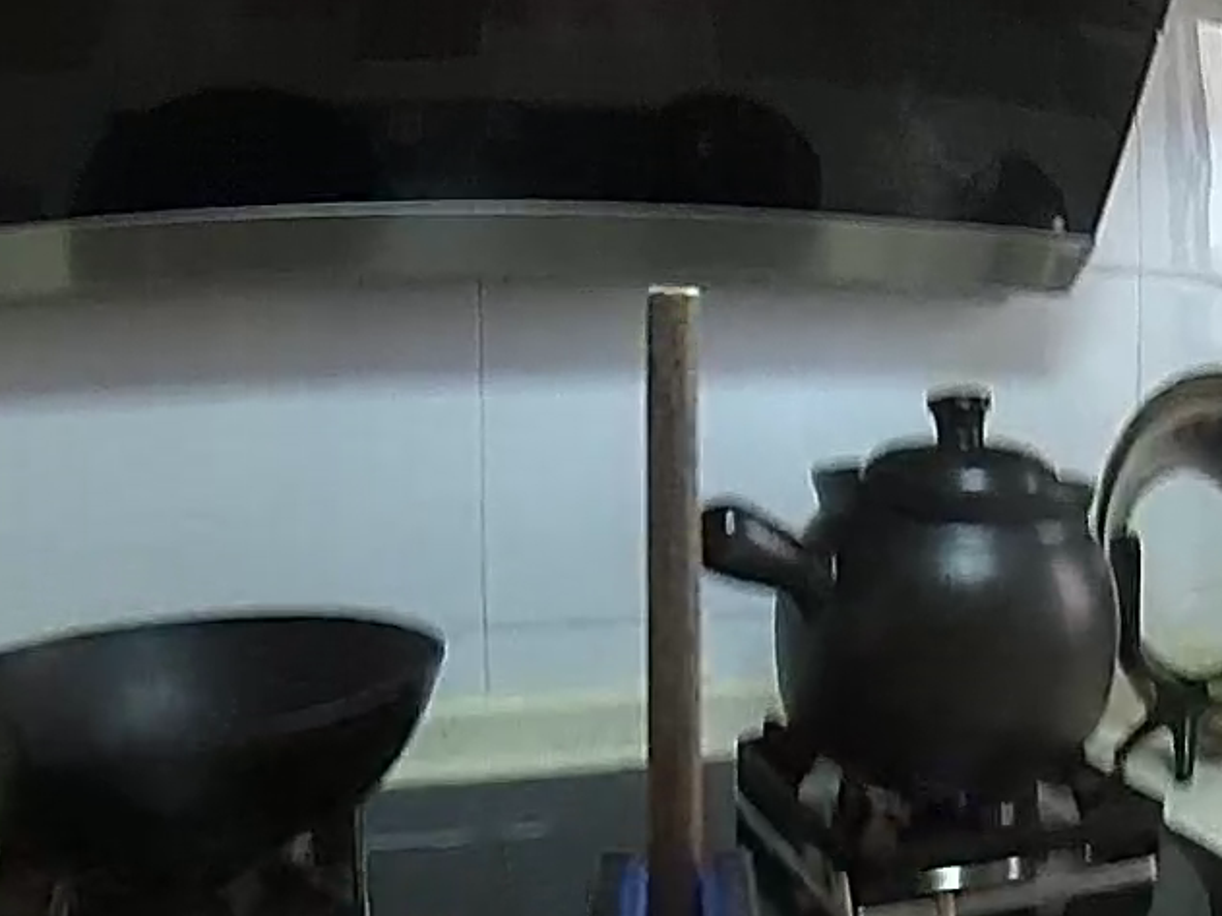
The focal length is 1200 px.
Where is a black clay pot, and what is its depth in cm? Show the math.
Position in the image: (944, 603)
Opposite edges: (865, 463), (1024, 786)
Size in pixels = √((1024 − 865)² + (786 − 463)²) = 360 px
Actual size ≈ 20.6 cm
Distance = focal length × actual size ÷ size in pixels = 1200 × 20.6 ÷ 360 = 68.7 cm
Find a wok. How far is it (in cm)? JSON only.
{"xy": [190, 742], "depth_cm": 47.0}
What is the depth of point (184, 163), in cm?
68.1
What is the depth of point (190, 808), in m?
0.50
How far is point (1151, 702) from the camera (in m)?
0.94
